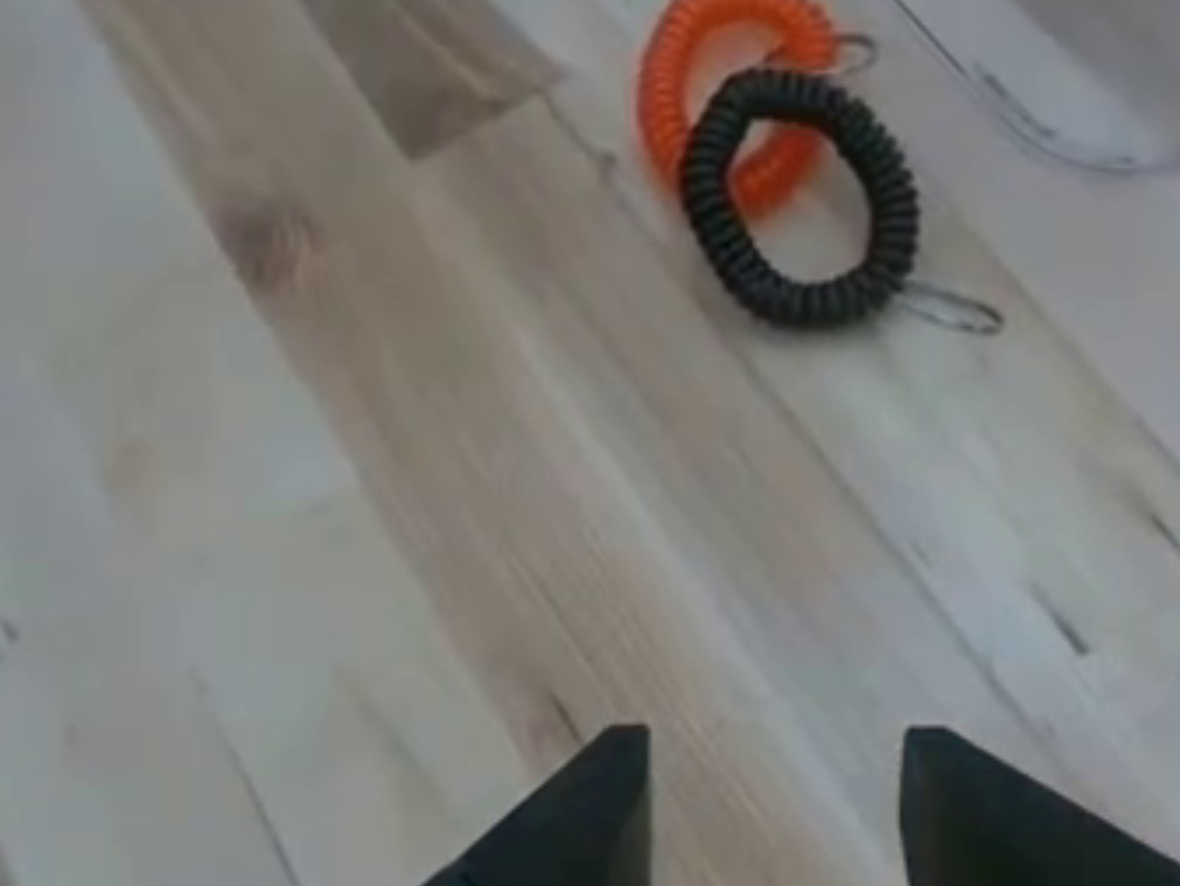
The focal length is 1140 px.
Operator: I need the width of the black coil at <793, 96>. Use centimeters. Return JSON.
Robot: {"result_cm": 4.4}
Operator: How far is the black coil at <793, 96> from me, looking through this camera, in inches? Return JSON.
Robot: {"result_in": 8.8}
